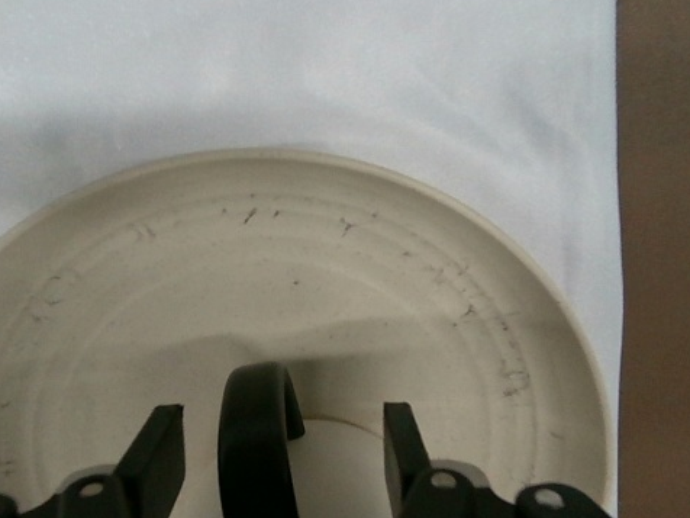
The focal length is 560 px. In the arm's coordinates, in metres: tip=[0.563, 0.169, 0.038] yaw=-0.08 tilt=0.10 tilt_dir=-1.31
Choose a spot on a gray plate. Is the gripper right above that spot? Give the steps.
Gray plate: at (258, 267)
Where the gripper would land: (282, 428)
Offset right in the picture ~ -0.007 m
Offset up in the picture ~ 0.041 m
Picture right, in the arm's axes = (cos(yaw), sin(yaw)) = (cos(-0.08), sin(-0.08)) = (0.997, -0.080)
Picture up, in the arm's axes = (-sin(yaw), cos(yaw)) = (0.080, 0.997)
Move = offset right * picture right + offset up * picture up = -0.007 * (0.997, -0.080) + 0.041 * (0.080, 0.997) = (-0.004, 0.041) m
Target = tip + move = (0.563, 0.169) + (-0.004, 0.041) = (0.559, 0.210) m
Length of the move = sqrt((-0.004)**2 + 0.041**2) = 0.041 m
Lined up (within 0.02 m)? 0.041 >= 0.02, so no
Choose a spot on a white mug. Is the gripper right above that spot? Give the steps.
White mug: at (339, 454)
Where the gripper would land: (282, 428)
Offset right in the picture ~ 0.017 m
Offset up in the picture ~ -0.015 m
Picture right, in the arm's axes = (cos(yaw), sin(yaw)) = (cos(-0.08), sin(-0.08)) = (0.997, -0.080)
Picture up, in the arm's axes = (-sin(yaw), cos(yaw)) = (0.080, 0.997)
Move = offset right * picture right + offset up * picture up = 0.017 * (0.997, -0.080) + (-0.015) * (0.080, 0.997) = (0.016, -0.016) m
Target = tip + move = (0.563, 0.169) + (0.016, -0.016) = (0.579, 0.153) m
Length of the move = sqrt(0.016**2 + (-0.016)**2) = 0.023 m
Lined up (within 0.02 m)? 0.023 >= 0.02, so no
